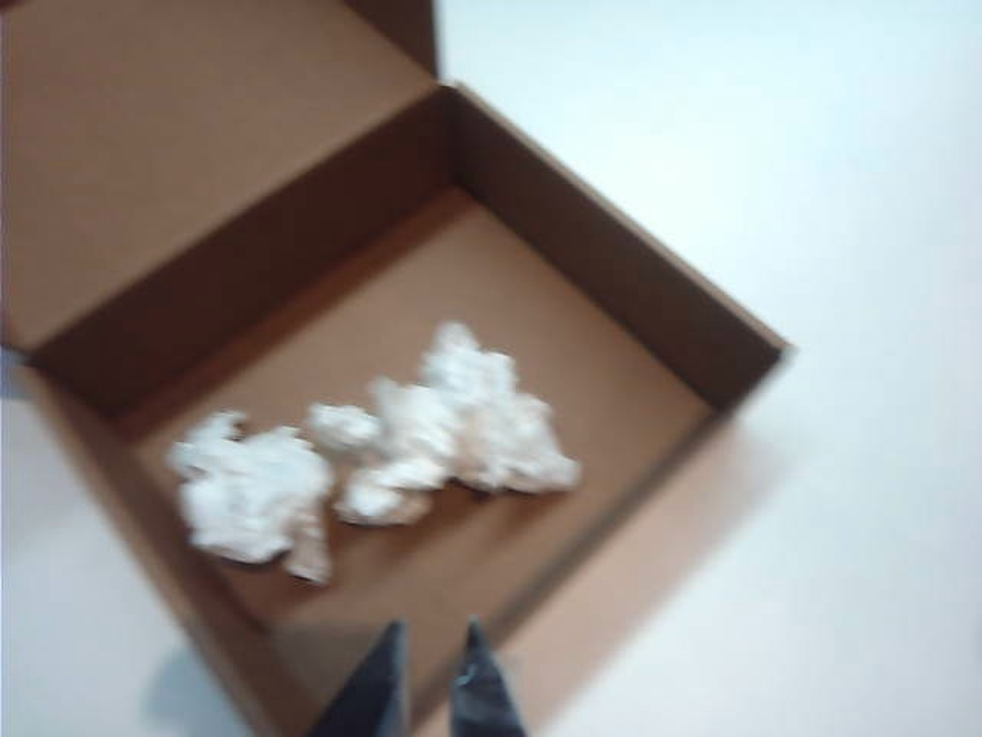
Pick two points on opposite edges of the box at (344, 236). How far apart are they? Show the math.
Real size ≈ 20.5 cm
Edge pixels: (90, 485), (481, 103)
Size in the image = √((481 - 90)² + (485 - 103)²) = 547 px
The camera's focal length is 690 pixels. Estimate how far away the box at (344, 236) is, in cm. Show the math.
Distance from the camera = focal length · real size / size in the image = 690 · 20.5 / 547 = 25.9 cm
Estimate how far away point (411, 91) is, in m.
0.296
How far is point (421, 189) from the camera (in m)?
0.336
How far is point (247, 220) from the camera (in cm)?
27.6
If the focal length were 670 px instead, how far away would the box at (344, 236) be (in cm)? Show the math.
Distance from the camera = focal length · real size / size in the image = 670 · 20.5 / 547 = 25.1 cm
